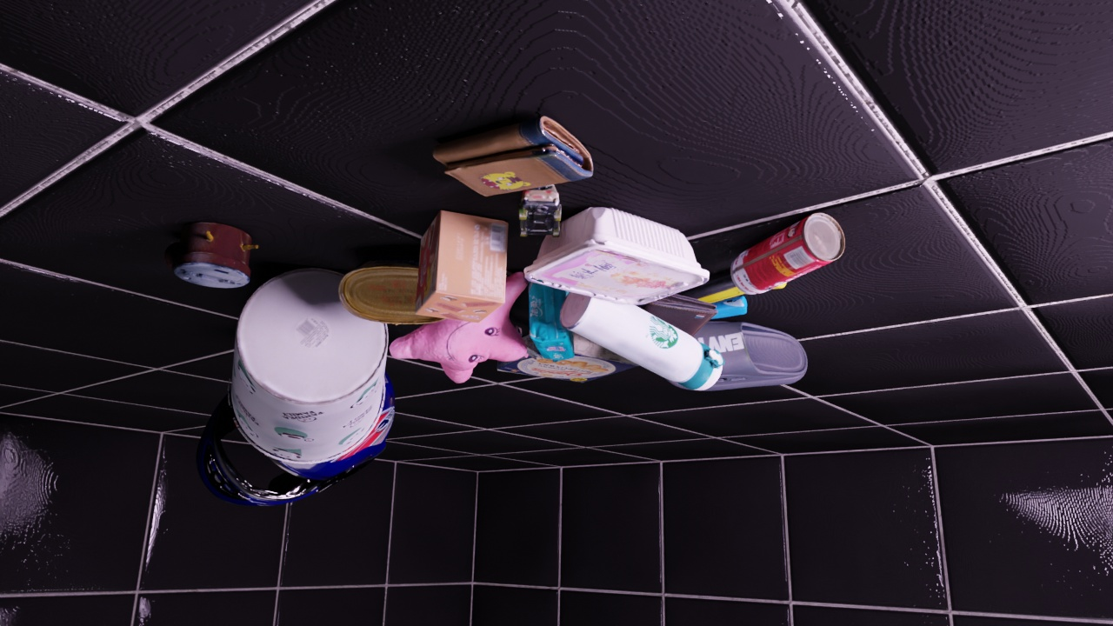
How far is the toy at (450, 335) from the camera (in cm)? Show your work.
Opposite edges: (391, 356), (526, 281)
Physical size across the view ≈ 20.3 cm
Size in the image = √((526 - 391)² + (356 - 281)²) = 154 px
Focal length ≈ 800 px
Depth = focal length · physical size / size in the image = 800 · 20.3 / 154 = 105.5 cm
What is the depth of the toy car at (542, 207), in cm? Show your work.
Opposite edges: (543, 186), (543, 235)
Physical size across the view ≈ 4.9 cm
Size in the image = 235 - 186 = 49 px
Depth = focal length · physical size / size in the image = 800 · 4.9 / 49 = 80.0 cm
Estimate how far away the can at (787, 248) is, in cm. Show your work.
Opposite edges: (733, 283), (841, 228)
Physical size across the view ≈ 13.3 cm
Size in the image = √((841 - 733)² + (283 - 228)²) = 121 px
Depth = focal length · physical size / size in the image = 800 · 13.3 / 121 = 87.9 cm
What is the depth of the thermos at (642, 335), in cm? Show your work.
Opposite edges: (566, 299), (719, 378)
Physical size across the view ≈ 21.8 cm
Size in the image = √((719 - 566)² + (378 - 299)²) = 172 px
Depth = focal length · physical size / size in the image = 800 · 21.8 / 172 = 101.4 cm
